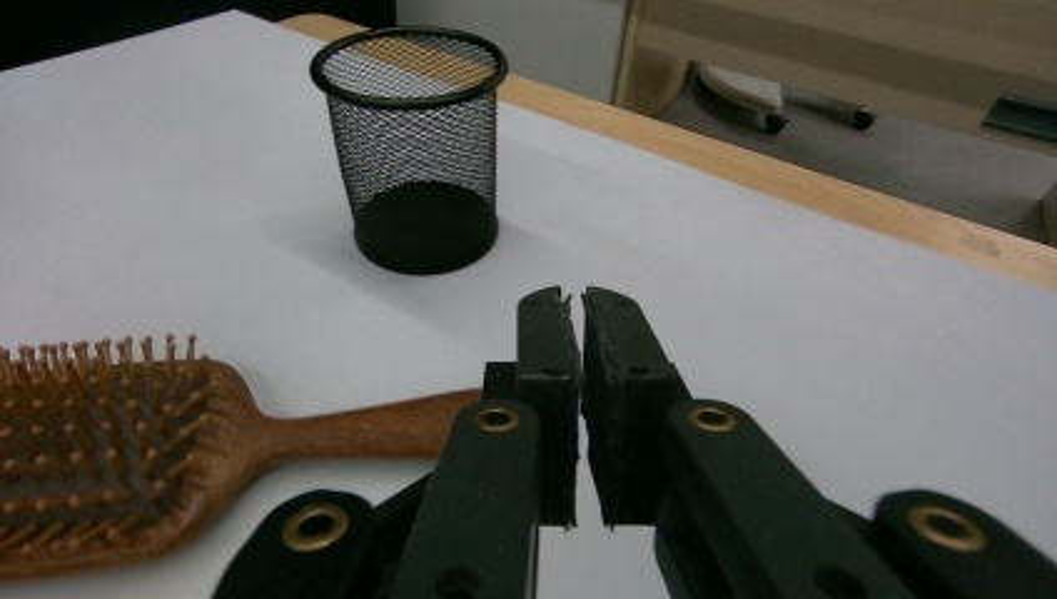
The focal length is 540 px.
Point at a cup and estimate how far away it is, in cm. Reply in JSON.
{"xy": [412, 150], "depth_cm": 24.1}
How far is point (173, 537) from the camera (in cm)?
17.5
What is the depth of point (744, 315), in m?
0.282
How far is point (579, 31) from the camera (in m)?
1.430
